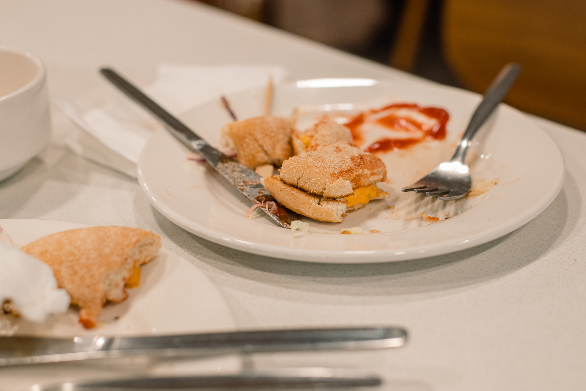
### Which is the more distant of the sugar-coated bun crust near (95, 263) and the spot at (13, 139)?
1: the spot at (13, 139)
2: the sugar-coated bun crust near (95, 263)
1: the spot at (13, 139)

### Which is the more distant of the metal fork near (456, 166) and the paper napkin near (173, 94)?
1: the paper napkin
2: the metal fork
1: the paper napkin

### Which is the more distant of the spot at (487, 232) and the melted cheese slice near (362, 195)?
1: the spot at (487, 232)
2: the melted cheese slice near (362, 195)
2: the melted cheese slice near (362, 195)

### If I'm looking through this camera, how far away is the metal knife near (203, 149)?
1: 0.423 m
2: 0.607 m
1: 0.423 m

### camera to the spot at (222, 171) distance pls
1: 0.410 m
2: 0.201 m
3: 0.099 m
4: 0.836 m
1: 0.410 m

